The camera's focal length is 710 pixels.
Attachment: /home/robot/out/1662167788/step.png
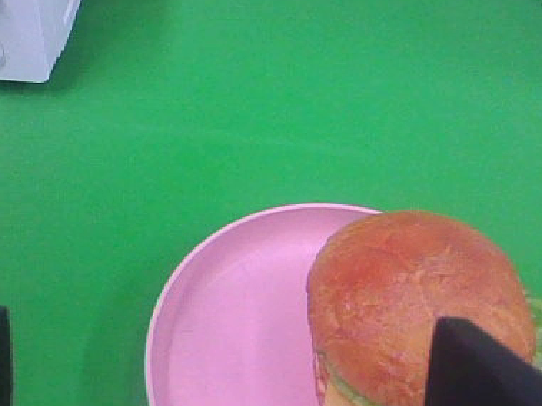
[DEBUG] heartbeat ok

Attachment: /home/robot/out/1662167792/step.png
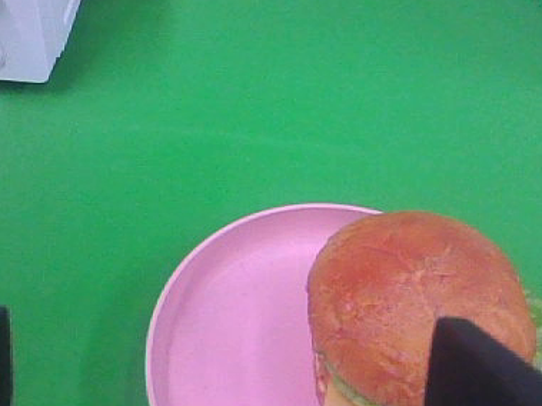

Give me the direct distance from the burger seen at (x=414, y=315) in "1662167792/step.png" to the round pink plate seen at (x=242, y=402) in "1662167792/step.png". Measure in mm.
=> 110 mm
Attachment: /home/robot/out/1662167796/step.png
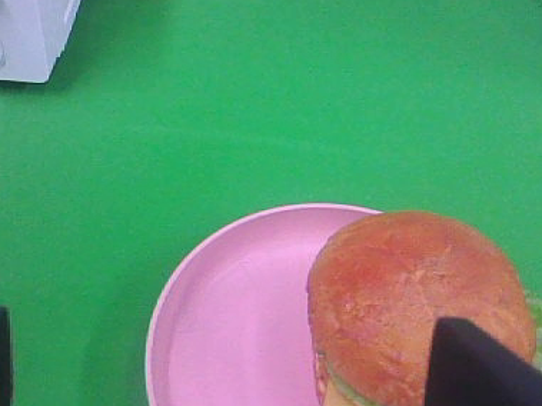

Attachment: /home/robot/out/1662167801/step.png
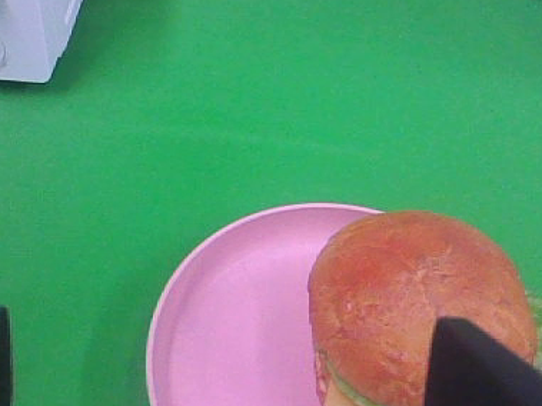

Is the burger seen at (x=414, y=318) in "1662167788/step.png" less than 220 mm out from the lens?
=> Nope.
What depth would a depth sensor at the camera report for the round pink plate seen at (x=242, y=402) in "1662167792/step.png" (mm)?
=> I'd say 373 mm.
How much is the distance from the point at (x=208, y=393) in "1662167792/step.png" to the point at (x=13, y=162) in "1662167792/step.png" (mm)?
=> Roughly 217 mm in a straight line.
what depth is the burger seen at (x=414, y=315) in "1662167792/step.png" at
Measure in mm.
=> Roughly 315 mm from the viewpoint.
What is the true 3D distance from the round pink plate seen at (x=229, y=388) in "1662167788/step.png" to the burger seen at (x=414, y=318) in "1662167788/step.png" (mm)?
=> About 114 mm, straight-line.
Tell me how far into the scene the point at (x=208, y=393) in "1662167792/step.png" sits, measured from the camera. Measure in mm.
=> Roughly 373 mm.
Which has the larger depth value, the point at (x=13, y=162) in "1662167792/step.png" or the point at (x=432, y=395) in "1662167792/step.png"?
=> The point at (x=13, y=162) in "1662167792/step.png", it's more distant.
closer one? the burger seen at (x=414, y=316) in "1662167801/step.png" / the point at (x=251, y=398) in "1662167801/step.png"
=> Looks like the burger seen at (x=414, y=316) in "1662167801/step.png".
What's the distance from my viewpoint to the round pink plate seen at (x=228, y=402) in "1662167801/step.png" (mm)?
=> Roughly 372 mm from the viewpoint.
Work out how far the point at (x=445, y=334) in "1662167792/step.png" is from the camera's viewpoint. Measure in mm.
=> That's 115 mm.
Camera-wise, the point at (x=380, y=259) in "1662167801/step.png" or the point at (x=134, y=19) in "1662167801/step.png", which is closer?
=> The point at (x=380, y=259) in "1662167801/step.png" is in front.
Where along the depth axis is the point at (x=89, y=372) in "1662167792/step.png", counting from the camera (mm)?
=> The depth is 383 mm.
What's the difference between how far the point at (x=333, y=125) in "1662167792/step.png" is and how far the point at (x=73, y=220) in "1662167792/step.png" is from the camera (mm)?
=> Depth difference is 89 mm.
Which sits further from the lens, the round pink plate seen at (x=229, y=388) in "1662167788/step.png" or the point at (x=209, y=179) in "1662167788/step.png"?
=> The point at (x=209, y=179) in "1662167788/step.png".
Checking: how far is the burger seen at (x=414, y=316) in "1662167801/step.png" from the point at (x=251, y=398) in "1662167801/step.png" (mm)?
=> Somewhere around 108 mm.
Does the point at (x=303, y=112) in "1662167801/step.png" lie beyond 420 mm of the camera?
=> Yep.
